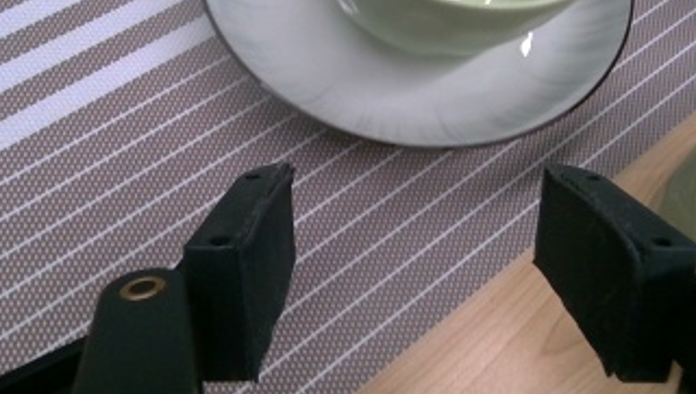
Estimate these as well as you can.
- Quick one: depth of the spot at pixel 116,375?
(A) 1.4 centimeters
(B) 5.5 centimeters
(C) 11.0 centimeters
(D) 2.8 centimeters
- B
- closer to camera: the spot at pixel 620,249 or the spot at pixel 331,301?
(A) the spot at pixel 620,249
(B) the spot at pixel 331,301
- A
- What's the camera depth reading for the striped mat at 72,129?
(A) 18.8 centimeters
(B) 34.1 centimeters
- A
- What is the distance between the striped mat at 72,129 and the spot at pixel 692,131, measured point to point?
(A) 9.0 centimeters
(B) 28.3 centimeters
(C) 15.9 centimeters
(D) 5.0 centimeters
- B
